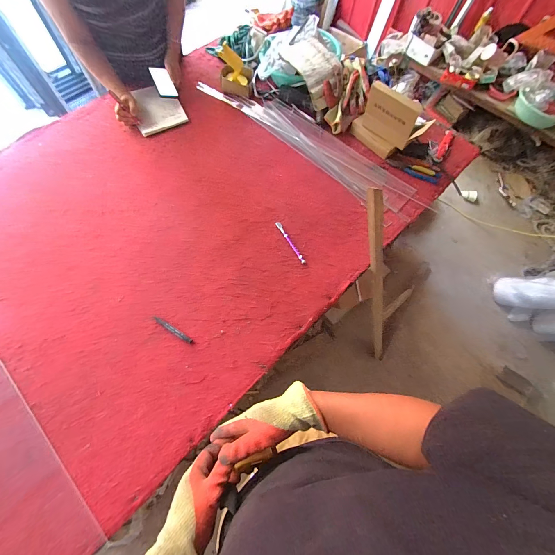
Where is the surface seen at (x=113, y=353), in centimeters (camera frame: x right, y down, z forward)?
(-43.3, 20.1, 70.6)

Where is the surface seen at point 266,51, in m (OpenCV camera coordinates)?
(-0.043, -0.893, 1.060)

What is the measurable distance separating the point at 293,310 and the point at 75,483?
630mm

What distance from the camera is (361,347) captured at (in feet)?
4.872

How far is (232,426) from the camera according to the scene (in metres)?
0.492

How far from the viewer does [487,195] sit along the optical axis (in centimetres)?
199.6

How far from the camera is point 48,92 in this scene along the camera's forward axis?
2.016m

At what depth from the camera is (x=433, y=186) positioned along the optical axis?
3.078ft

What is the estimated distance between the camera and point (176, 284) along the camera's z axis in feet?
2.513

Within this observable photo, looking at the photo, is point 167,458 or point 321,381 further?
point 321,381

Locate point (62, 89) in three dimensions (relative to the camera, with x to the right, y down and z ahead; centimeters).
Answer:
(-164.0, -143.7, 204.3)

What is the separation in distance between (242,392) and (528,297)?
1.791m

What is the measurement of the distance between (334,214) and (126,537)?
1609 millimetres

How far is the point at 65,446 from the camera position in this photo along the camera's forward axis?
62.2cm

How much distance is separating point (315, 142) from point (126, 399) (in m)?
1.016

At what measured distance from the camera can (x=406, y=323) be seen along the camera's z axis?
5.364ft

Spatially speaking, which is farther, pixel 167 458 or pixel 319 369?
pixel 319 369

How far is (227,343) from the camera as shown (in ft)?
2.353

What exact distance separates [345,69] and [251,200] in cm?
64.5

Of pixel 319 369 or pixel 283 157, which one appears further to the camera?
pixel 319 369

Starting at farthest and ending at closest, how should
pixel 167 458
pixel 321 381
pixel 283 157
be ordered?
pixel 321 381 → pixel 283 157 → pixel 167 458

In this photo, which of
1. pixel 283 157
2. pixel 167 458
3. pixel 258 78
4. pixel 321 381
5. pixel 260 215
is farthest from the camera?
pixel 321 381

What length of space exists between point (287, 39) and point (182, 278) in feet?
3.411
